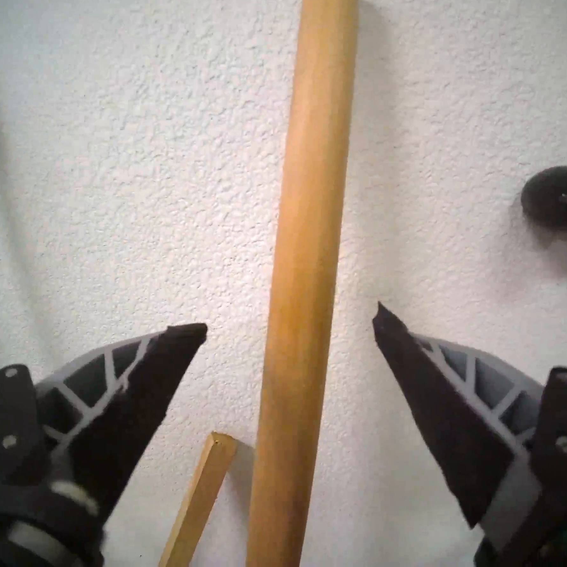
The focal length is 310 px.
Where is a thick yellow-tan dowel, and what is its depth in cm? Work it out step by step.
Pixel: (321, 112)
Edges: (273, 258), (337, 264)
Span in the image = sqrt((337 - 273)**2 + (264 - 258)**2) = 64 px
Physical span ~ 2.9 cm
Distance = focal length * physical span / span in the image = 310 * 2.9 / 64 = 14.0 cm
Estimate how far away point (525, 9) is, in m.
0.15
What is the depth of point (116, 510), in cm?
28.7
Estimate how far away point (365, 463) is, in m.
0.22
